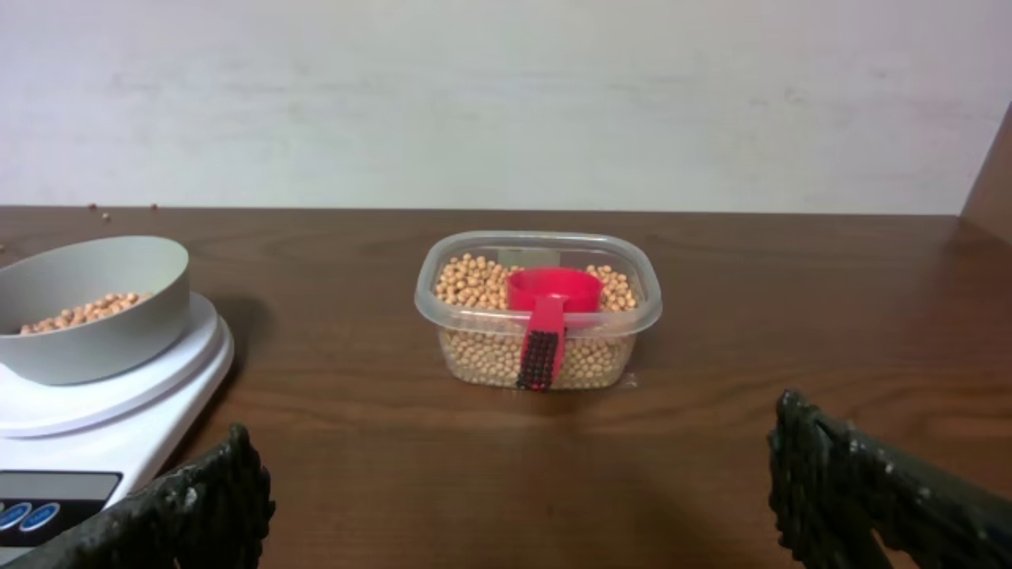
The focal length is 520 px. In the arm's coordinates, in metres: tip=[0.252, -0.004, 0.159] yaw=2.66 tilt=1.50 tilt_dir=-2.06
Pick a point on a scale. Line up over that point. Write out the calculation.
Scale: at (89, 433)
Where the gripper would land: below the image
Offset right in the image ~ -0.231 m
Offset up in the image ~ 0.143 m
Image right, in the arm's axes = (cos(yaw), sin(yaw)) = (cos(2.66), sin(2.66)) = (-0.886, 0.463)
Image up, in the arm's axes = (-sin(yaw), cos(yaw)) = (-0.463, -0.886)
Move = offset right * image right + offset up * image up = -0.231 * (-0.886, 0.463) + 0.143 * (-0.463, -0.886) = (0.138, -0.234) m
Goal = tip + move = (0.252, -0.004) + (0.138, -0.234) = (0.390, -0.238) m
Length of the move = sqrt(0.138**2 + (-0.234)**2) = 0.272 m
Lined up already (within 0.02 m)? 0.272 >= 0.02, so no
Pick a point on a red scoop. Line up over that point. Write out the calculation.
Red scoop: at (574, 286)
Where the gripper would land: below the image
Offset right in the image ~ 0.052 m
Offset up in the image ~ 0.247 m
Image right, in the arm's axes = (cos(yaw), sin(yaw)) = (cos(2.66), sin(2.66)) = (-0.886, 0.463)
Image up, in the arm's axes = (-sin(yaw), cos(yaw)) = (-0.463, -0.886)
Move = offset right * image right + offset up * image up = 0.052 * (-0.886, 0.463) + 0.247 * (-0.463, -0.886) = (-0.160, -0.195) m
Goal = tip + move = (0.252, -0.004) + (-0.160, -0.195) = (0.092, -0.199) m
Length of the move = sqrt((-0.160)**2 + (-0.195)**2) = 0.252 m
Lined up already (within 0.02 m)? 0.252 >= 0.02, so no
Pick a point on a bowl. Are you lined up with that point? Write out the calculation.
Bowl: at (65, 277)
Where the gripper would land: below the image
Offset right in the image ~ -0.298 m
Offset up in the image ~ 0.239 m
Image right, in the arm's axes = (cos(yaw), sin(yaw)) = (cos(2.66), sin(2.66)) = (-0.886, 0.463)
Image up, in the arm's axes = (-sin(yaw), cos(yaw)) = (-0.463, -0.886)
Move = offset right * image right + offset up * image up = -0.298 * (-0.886, 0.463) + 0.239 * (-0.463, -0.886) = (0.153, -0.350) m
Goal = tip + move = (0.252, -0.004) + (0.153, -0.350) = (0.405, -0.354) m
Length of the move = sqrt(0.153**2 + (-0.350)**2) = 0.382 m
Lined up (within 0.02 m)? 0.382 >= 0.02, so no
